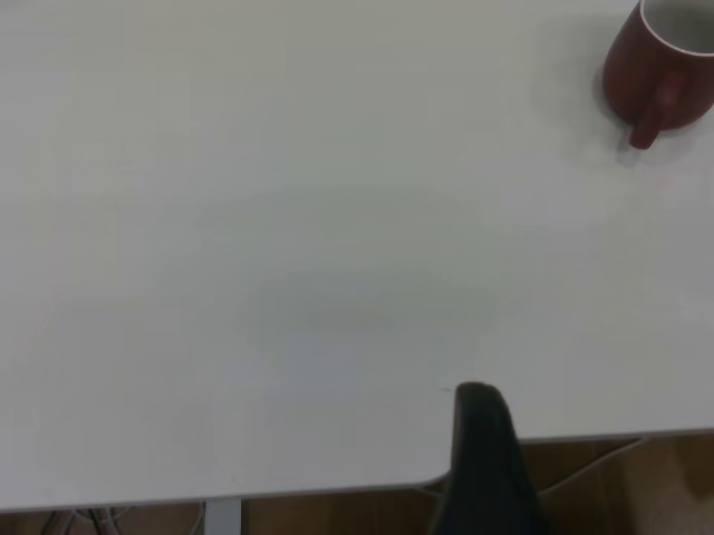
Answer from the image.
3D dist the surface at column 126, row 26 to the surface at column 657, row 78 (m): 0.450
the surface at column 657, row 78 depth from viewpoint (m): 0.517
more remote of the surface at column 154, row 105 and the surface at column 484, row 378: surface at column 154, row 105
